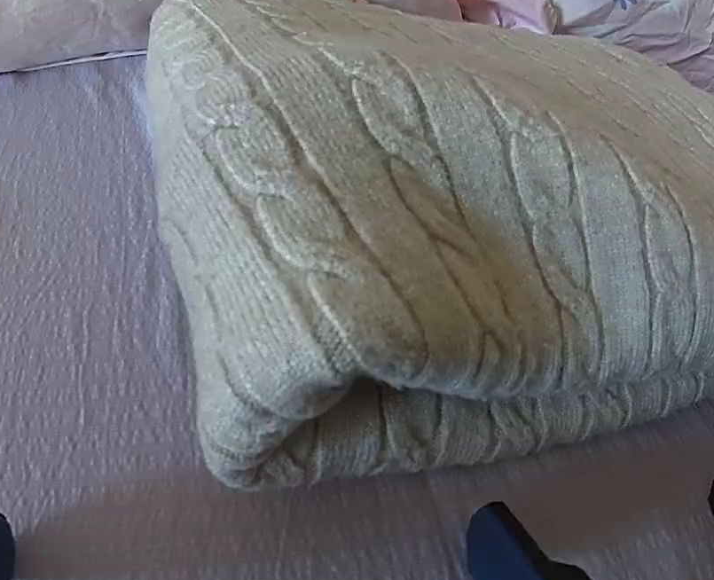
depth check: point (57,53) beyond point (294,207)? Answer yes or no.
yes
As seen in the photo, which lies farther from the camera: point (51,180) or point (92,395)? Use a full sentence.
Between point (92,395) and point (51,180), the one that lies farther from the camera is point (51,180).
What's the camera depth reading for point (496,340)? Use a full sentence.
From the viewpoint of this photo, point (496,340) is 94 millimeters away.
Could you tell me how far apart point (294,207) and point (199,484) really are? Use a full sentence.
The segment joining point (294,207) and point (199,484) has a length of 61 millimeters.
Point (57,53) and point (51,180): distance? Tell me briefly.
Straight-line distance, point (57,53) to point (51,180): 118 millimeters.
Give the 3D distance separating point (92,395) and point (496,340). Tell me briefly.
As the crow flies, point (92,395) to point (496,340) is 90 millimeters.
Tell me the distance from the camera to point (199,484). Tell me briefly.
The distance from the camera to point (199,484) is 106 millimeters.
